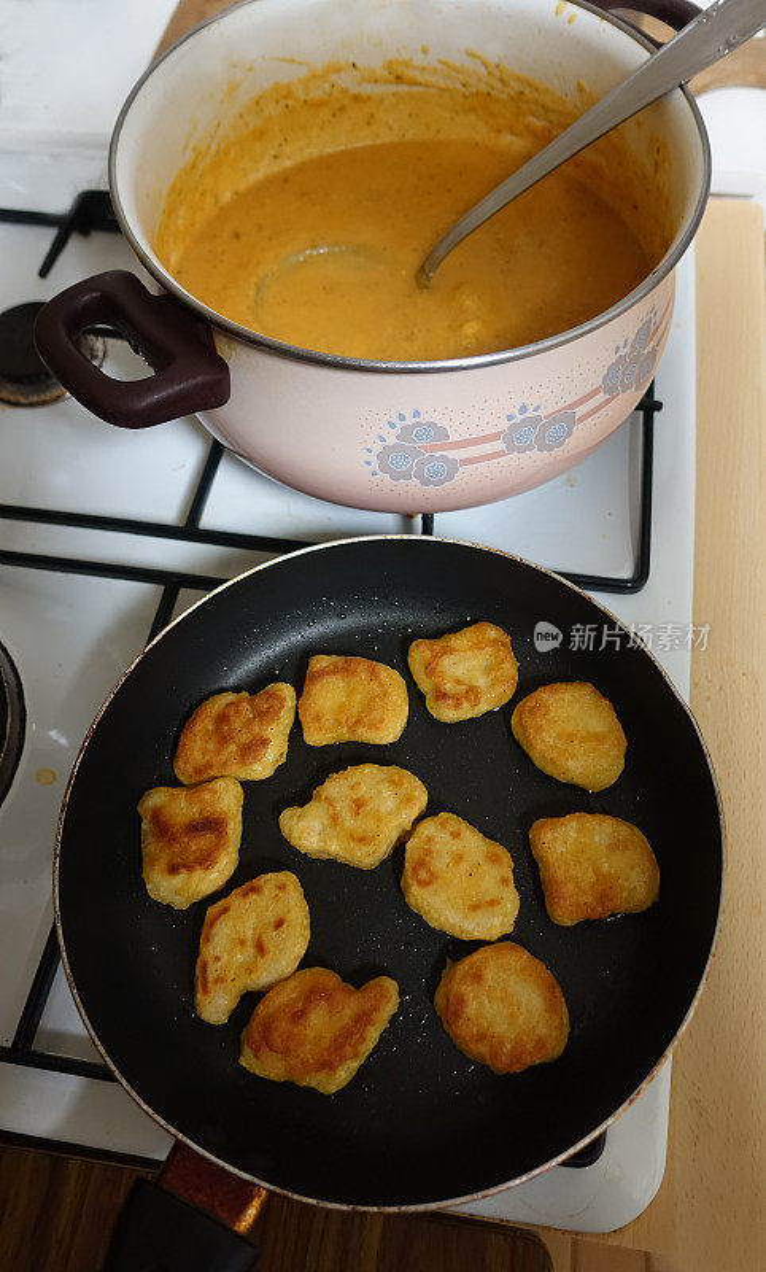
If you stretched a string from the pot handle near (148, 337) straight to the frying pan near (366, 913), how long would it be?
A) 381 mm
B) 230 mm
B)
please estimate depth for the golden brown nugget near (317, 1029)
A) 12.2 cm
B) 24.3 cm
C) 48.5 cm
C)
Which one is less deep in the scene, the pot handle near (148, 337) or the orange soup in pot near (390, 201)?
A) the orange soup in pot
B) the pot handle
B)
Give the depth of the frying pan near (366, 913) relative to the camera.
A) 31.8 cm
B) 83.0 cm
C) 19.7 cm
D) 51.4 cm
D)
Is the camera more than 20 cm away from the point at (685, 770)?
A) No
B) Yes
B)
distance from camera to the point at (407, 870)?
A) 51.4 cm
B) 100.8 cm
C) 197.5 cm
A)
